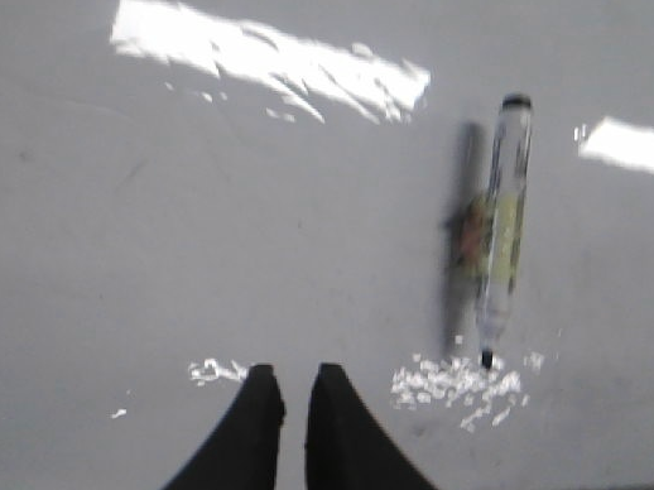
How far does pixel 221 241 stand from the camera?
243mm

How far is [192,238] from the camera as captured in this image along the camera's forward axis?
23.8 centimetres

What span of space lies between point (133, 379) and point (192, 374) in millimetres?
22

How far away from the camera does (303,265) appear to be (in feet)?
0.849

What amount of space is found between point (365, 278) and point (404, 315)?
0.026 m

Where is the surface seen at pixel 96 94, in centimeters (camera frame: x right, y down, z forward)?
(-8.4, -5.5, 22.4)

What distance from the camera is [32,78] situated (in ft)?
0.706

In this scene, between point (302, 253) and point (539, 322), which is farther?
point (539, 322)

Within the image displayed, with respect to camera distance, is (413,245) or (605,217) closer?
(413,245)

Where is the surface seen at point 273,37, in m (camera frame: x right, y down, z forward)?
(-0.022, -0.086, 0.256)

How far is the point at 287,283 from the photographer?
0.255m

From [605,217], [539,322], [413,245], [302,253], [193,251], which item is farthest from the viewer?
[605,217]

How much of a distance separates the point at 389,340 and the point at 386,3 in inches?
5.95

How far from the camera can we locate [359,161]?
27.3 cm

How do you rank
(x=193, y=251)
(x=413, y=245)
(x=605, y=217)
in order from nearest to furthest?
(x=193, y=251), (x=413, y=245), (x=605, y=217)

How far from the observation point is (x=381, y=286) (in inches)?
10.85

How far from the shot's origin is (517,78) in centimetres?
31.6

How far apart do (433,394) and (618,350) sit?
0.393 feet

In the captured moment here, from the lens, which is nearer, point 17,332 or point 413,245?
point 17,332

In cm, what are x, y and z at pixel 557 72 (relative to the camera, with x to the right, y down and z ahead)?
(11.9, -8.9, 32.9)

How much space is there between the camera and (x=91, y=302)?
22.2cm

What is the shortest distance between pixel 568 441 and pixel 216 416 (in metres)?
0.186

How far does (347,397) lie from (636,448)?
1.004 ft
